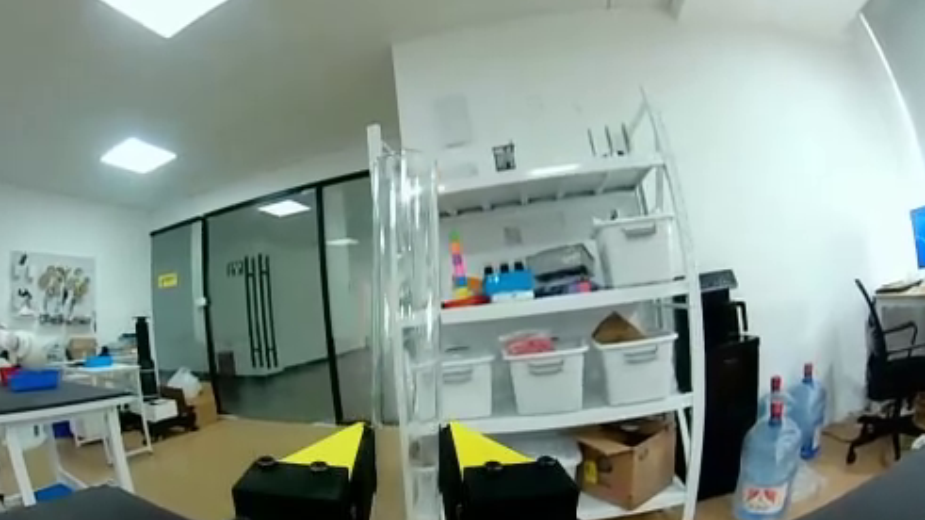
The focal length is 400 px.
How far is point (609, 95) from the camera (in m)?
1.714
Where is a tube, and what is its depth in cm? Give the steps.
Position in the image: (404, 317)
Endpoints: (374, 424), (440, 423)
Apparent size = sqrt((440 - 374)^2 + (424 - 423)^2) = 66 px
Actual size: about 1.6 cm
Depth = focal length * actual size / apparent size = 400 * 1.6 / 66 = 9.7 cm
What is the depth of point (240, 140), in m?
3.255
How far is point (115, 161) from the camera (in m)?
2.916
